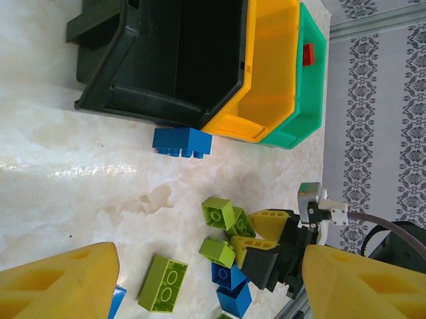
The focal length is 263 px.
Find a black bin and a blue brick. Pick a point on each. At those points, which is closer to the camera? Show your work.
Black bin: at (109, 76), depth: about 15.8 cm
Blue brick: at (181, 141), depth: about 23.2 cm
Comparison: 15.8 < 23.2
Closer to the camera: black bin
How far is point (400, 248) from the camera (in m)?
0.245
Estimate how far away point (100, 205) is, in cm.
21.7
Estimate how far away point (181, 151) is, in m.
0.240
